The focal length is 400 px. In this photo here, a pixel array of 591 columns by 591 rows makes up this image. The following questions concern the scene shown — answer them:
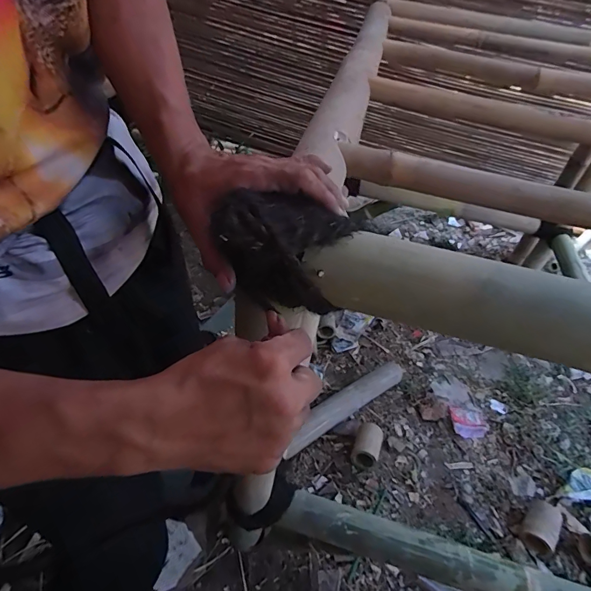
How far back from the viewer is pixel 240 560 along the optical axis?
34.69 inches

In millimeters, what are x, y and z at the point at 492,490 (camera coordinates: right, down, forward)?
(525, 519, 1073)

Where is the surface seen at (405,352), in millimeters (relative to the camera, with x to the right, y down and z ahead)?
(377, 195, 1379)

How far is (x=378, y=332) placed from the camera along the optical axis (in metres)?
1.425

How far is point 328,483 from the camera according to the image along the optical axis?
3.400ft

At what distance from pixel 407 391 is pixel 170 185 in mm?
1089

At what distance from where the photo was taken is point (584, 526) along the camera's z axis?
3.329 ft

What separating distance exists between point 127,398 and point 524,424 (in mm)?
1288

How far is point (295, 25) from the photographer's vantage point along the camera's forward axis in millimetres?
1589

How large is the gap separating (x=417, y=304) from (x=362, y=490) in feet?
2.836

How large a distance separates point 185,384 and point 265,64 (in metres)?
1.737

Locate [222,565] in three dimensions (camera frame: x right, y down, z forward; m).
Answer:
(-0.158, 0.582, 0.865)

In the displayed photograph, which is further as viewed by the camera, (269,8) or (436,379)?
(269,8)

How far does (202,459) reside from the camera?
242mm

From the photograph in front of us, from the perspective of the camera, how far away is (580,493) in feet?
3.444

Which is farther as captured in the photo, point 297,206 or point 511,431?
point 511,431

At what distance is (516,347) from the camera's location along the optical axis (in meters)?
0.311

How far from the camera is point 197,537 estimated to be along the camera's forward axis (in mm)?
880

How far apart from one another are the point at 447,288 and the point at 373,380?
931 millimetres

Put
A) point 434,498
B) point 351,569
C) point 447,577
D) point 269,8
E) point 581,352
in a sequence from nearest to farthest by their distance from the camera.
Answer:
point 581,352
point 447,577
point 351,569
point 434,498
point 269,8

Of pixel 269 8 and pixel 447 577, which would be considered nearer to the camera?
pixel 447 577

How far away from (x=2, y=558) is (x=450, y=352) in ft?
4.282

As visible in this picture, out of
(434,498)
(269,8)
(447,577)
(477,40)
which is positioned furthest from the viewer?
(269,8)
